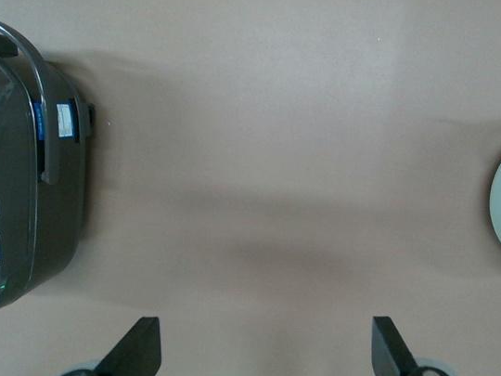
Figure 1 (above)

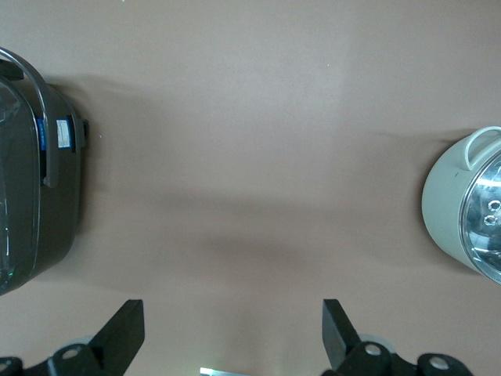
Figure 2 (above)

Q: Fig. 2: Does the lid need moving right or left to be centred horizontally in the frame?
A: right
